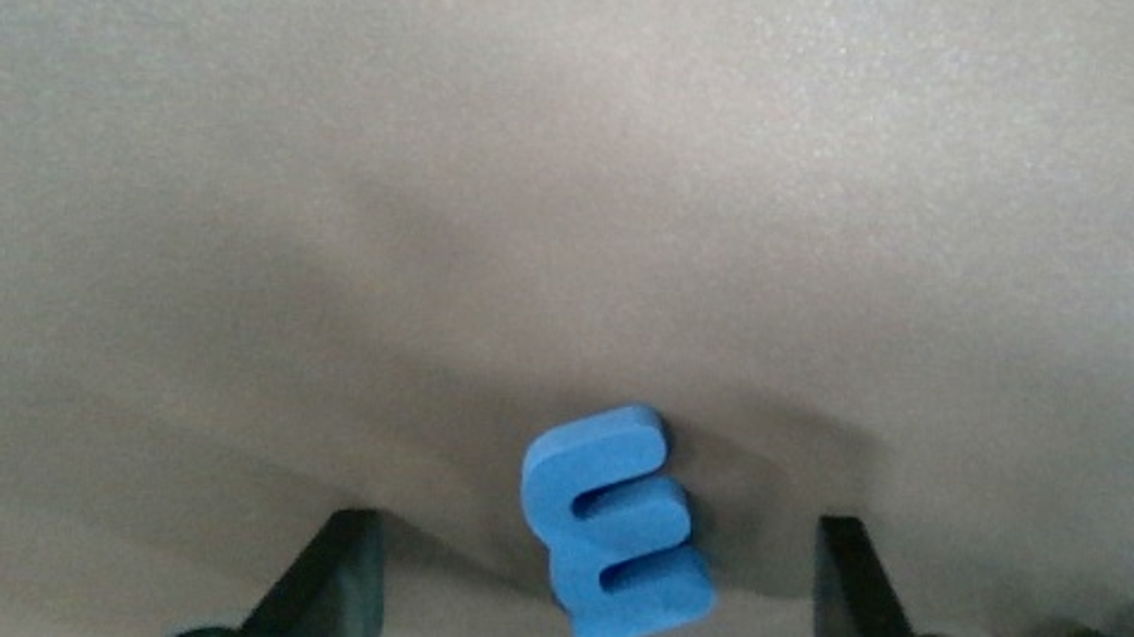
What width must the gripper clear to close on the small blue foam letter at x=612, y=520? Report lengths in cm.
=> roughly 2.3 cm
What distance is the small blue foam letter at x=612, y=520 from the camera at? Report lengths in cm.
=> roughly 14.4 cm
